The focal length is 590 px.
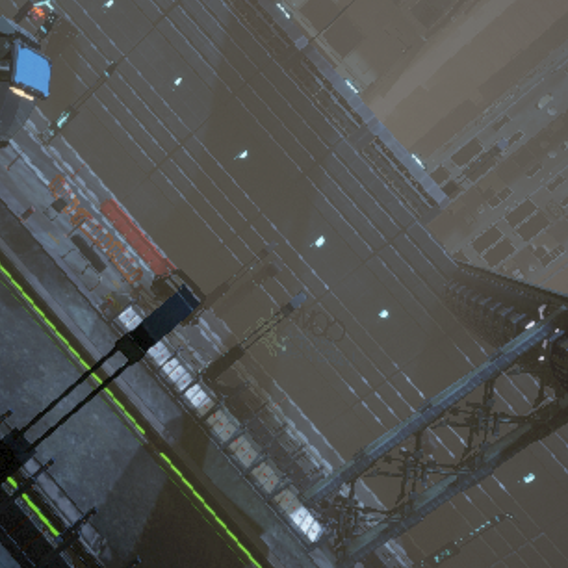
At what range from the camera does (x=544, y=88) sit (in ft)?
154

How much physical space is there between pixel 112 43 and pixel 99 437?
2512 centimetres

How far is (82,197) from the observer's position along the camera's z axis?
28.6 m

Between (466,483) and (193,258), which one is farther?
(193,258)

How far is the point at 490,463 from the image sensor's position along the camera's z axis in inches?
867

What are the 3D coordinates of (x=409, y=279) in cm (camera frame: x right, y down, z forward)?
(661, -25, 3467)

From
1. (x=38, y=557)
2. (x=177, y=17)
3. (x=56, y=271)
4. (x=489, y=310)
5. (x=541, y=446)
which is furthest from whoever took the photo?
(x=541, y=446)

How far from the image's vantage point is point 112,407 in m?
18.6

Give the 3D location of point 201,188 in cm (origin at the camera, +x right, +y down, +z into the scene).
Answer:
(-500, -556, 3423)

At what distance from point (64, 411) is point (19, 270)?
201 inches

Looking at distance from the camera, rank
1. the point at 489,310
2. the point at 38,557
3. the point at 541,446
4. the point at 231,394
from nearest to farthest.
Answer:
the point at 38,557, the point at 231,394, the point at 489,310, the point at 541,446

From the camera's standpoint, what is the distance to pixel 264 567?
19.5 meters

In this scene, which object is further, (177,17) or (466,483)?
(177,17)

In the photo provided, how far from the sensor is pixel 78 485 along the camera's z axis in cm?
1451

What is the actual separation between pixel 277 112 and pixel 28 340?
21303 millimetres

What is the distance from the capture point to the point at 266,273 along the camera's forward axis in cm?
3224

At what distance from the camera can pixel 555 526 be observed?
36464 mm

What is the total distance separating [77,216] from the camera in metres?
24.0

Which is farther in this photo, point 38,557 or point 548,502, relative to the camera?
point 548,502

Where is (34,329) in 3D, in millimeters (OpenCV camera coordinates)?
(-8026, 1456, 17919)

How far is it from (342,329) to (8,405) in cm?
2327

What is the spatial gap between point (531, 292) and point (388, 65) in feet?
108

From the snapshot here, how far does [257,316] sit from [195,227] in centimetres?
638
